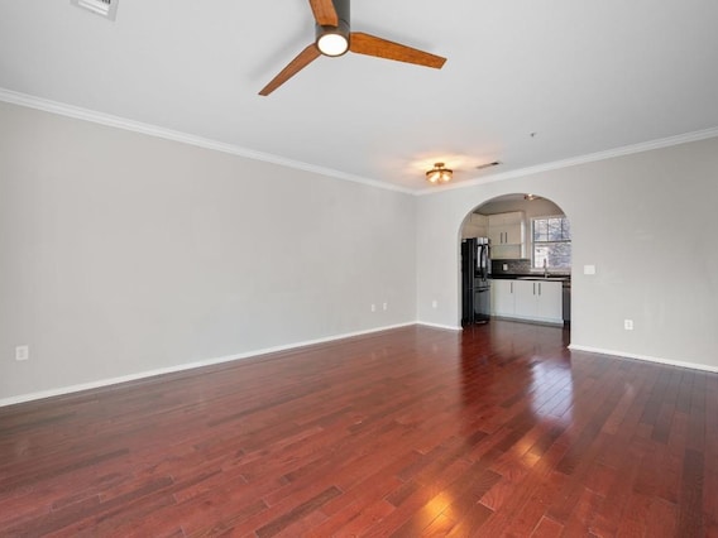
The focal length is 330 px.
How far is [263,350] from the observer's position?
4380 mm

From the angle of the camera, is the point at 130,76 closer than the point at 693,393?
Yes

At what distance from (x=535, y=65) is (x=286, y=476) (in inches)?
129

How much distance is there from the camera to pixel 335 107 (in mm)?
3124

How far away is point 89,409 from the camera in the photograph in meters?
2.66

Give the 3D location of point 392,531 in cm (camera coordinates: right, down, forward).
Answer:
(15, 120, 154)

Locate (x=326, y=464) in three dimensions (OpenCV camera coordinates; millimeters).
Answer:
(-205, 1201, 2041)

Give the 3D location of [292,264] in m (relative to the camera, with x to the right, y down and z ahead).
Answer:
(-0.96, -0.07, 4.72)

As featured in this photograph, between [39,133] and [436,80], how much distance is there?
11.5ft

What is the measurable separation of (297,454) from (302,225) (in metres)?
3.31

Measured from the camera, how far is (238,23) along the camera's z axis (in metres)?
2.02

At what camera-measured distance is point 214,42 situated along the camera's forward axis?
7.15 feet

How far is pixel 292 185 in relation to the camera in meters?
4.74

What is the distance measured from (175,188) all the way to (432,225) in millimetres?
4544

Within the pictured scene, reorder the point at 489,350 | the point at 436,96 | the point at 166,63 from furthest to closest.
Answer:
the point at 489,350 > the point at 436,96 > the point at 166,63

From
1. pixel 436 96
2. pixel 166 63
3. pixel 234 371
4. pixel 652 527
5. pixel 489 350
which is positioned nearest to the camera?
pixel 652 527

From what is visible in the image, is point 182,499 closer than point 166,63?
Yes

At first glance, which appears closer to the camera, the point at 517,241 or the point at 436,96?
the point at 436,96

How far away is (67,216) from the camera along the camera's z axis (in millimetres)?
2977

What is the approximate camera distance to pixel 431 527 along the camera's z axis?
5.14 feet

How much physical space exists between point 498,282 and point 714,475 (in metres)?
5.74

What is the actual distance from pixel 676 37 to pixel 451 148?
7.19ft

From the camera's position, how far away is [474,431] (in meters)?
2.48
